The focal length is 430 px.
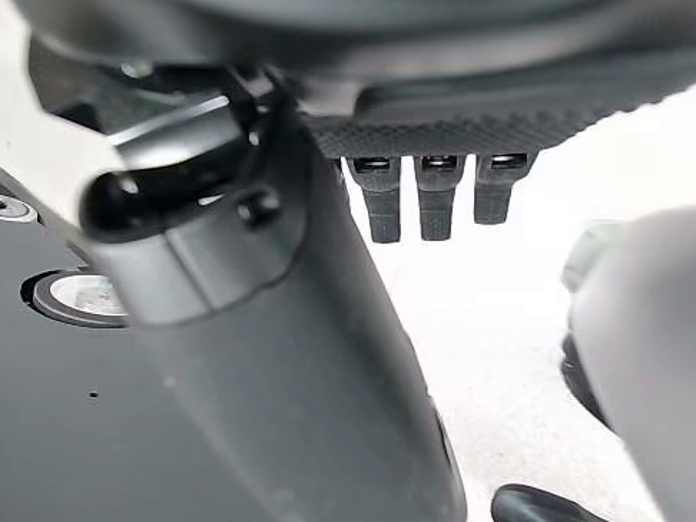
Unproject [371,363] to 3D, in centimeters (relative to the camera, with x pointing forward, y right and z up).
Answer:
(6.8, 0.4, -1.6)

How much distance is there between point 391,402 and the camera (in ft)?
0.240

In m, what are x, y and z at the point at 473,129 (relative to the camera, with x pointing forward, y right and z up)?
(0.078, 0.023, 0.024)

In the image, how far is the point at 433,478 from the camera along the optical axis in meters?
0.083

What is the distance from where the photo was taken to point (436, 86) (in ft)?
0.204

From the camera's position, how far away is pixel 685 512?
0.225ft

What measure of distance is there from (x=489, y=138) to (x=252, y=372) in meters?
0.059

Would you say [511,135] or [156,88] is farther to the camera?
[511,135]

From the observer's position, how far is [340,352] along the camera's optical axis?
0.064 m

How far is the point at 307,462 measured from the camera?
0.229ft

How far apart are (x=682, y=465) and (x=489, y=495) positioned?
0.519 metres

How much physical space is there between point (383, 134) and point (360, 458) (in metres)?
0.057

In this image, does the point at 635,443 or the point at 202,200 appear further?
the point at 635,443

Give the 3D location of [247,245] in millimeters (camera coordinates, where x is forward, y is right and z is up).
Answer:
(57, -13, 2)

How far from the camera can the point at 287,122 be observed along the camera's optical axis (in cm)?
6.3

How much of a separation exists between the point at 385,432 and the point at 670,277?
65 millimetres

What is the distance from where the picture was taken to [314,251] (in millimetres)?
61

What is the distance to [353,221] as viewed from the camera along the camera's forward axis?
6.9 centimetres

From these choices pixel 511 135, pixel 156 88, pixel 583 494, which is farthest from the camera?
pixel 583 494

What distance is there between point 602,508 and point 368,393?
0.534 meters

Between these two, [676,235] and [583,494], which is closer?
[676,235]

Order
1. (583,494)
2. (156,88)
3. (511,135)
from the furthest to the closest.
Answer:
(583,494), (511,135), (156,88)

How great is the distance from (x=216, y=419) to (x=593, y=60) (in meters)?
0.073
